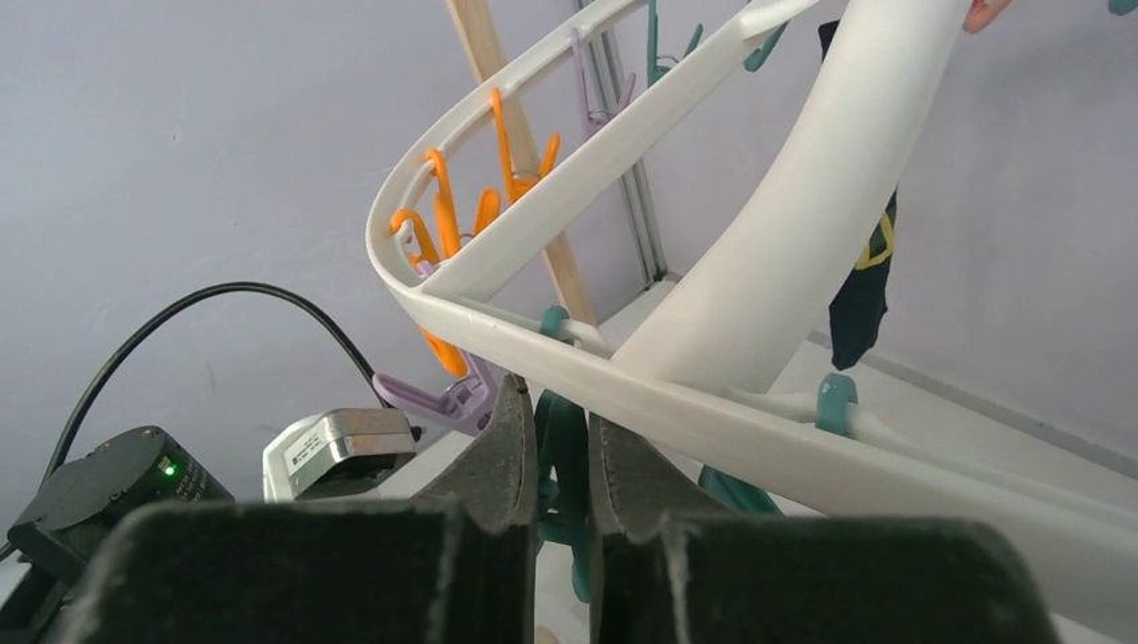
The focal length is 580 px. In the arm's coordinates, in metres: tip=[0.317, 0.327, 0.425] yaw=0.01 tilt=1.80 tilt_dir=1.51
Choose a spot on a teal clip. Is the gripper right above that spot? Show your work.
Teal clip: pixel (558, 416)
Going straight down, the gripper lands at: (567, 387)
Offset right in the picture ≈ 0.004 m
Offset up in the picture ≈ -0.028 m
Picture right, in the arm's axes = (cos(yaw), sin(yaw)) = (cos(0.01), sin(0.01)) = (1.000, 0.010)
Picture up, in the arm's axes = (-sin(yaw), cos(yaw)) = (-0.010, 1.000)
Move = offset right × picture right + offset up × picture up = 0.004 × (1.000, 0.010) + (-0.028) × (-0.010, 1.000) = (0.004, -0.028) m
New position = tip + move = (0.317, 0.327) + (0.004, -0.028) = (0.321, 0.299) m
Length of the move = √(0.004² + (-0.028)²) = 0.028 m
Lined up (within 0.02 m)? 0.028 ≥ 0.02, so no
